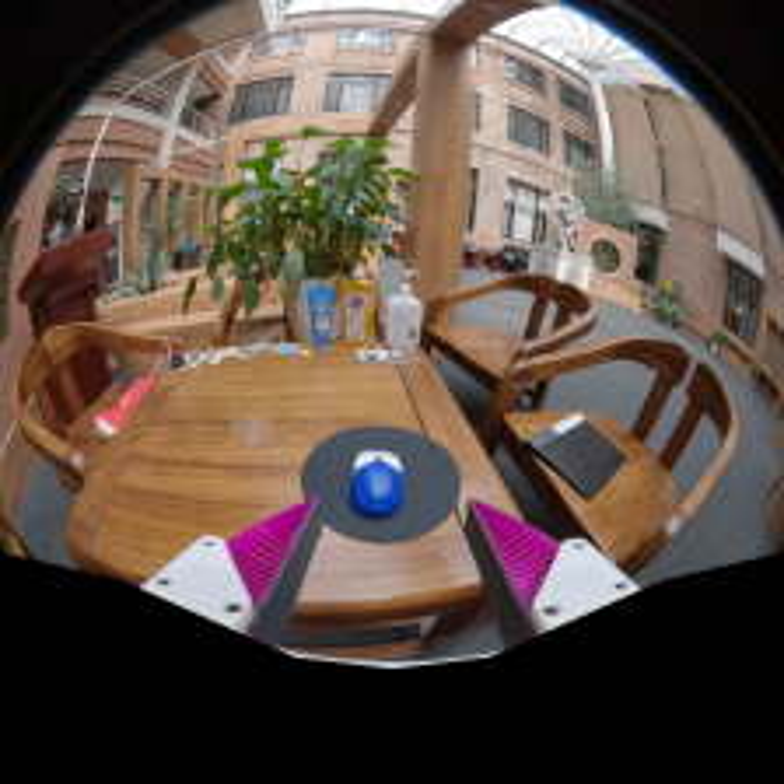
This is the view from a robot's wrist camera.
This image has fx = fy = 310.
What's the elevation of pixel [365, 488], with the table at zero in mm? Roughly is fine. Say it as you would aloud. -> Thirty-five millimetres
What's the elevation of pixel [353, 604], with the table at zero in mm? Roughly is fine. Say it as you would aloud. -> Zero millimetres
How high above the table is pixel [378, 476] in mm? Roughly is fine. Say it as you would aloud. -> Forty-two millimetres
